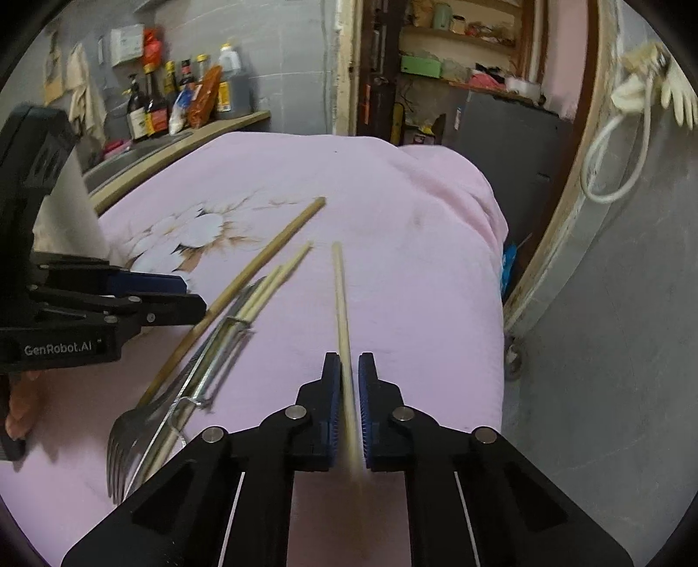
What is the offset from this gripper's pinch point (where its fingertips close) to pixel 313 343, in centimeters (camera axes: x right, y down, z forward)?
(-1.9, -0.8, 1.3)

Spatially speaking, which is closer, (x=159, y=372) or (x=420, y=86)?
(x=159, y=372)

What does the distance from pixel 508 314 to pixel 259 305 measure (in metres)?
1.045

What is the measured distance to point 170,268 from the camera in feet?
0.596

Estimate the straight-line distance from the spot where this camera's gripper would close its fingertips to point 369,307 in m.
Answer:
0.042

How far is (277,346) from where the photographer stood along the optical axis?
0.141 m

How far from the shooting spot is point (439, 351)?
0.137 m

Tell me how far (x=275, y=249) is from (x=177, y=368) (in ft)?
0.369

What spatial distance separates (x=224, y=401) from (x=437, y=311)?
0.130m

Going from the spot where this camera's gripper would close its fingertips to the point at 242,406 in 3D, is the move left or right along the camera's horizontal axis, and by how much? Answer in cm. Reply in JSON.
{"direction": "left", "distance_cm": 5.2}

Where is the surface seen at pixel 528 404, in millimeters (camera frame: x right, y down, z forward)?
(648, 403, 727)

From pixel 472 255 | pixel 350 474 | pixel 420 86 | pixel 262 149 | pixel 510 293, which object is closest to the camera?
pixel 350 474

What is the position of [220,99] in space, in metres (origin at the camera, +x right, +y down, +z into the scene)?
(-0.360, -0.547, 0.556)

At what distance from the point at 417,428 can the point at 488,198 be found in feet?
0.912

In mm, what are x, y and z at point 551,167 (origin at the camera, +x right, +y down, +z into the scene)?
(843, -506, 771)

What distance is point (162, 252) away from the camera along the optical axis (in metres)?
0.191

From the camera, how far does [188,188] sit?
0.279 meters

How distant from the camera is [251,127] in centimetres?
64.1

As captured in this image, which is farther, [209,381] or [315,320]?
[315,320]

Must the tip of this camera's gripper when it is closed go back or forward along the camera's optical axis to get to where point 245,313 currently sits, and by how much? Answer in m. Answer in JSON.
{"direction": "forward", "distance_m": 0.023}

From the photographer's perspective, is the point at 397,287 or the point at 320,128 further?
the point at 320,128

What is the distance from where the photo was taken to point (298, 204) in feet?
0.798

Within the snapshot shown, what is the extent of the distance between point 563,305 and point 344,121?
0.904 metres

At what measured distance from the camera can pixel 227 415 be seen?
11.2 cm

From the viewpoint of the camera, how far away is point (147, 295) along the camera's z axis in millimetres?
112

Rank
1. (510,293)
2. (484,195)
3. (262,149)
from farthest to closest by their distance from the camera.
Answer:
(510,293)
(262,149)
(484,195)

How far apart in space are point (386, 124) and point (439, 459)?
1.492m
